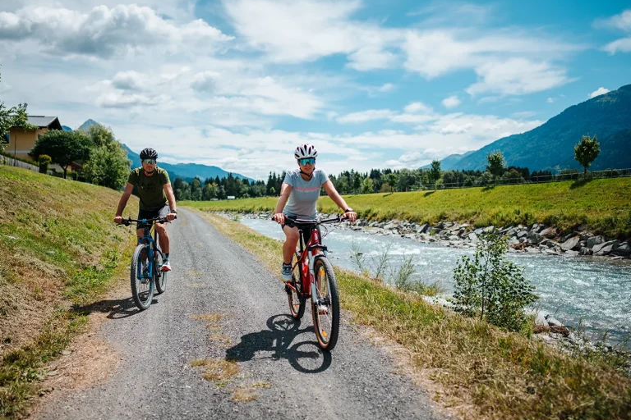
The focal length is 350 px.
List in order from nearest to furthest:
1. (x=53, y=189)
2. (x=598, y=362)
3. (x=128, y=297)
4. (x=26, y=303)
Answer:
(x=598, y=362) → (x=26, y=303) → (x=128, y=297) → (x=53, y=189)

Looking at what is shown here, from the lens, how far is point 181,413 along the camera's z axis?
372 centimetres

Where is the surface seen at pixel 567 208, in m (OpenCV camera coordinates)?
(19.49, -0.09, 27.02)

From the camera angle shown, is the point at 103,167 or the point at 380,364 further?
the point at 103,167

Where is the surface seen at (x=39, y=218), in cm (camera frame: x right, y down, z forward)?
(-938, 29, 1200)

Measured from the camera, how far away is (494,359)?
4.34 m

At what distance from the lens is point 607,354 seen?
5.65m

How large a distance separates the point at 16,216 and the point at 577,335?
1552cm

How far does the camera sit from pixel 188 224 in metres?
33.2

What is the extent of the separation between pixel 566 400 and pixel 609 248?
21.2m

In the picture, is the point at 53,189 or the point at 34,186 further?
the point at 53,189

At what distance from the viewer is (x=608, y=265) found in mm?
16769

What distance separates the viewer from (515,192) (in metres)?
40.0

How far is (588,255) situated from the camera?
64.4 feet

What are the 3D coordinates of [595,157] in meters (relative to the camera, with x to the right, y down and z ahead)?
(34.90, -6.61, 43.40)

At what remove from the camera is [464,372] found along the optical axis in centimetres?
420

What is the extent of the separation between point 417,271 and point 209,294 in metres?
10.3

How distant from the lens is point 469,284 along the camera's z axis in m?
7.71

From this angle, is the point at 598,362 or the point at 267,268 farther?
the point at 267,268

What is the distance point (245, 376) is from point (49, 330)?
11.7 ft

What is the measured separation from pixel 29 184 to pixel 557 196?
41612mm

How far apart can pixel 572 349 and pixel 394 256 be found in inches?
610

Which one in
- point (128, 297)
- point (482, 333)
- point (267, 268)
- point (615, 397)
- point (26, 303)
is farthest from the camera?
point (267, 268)
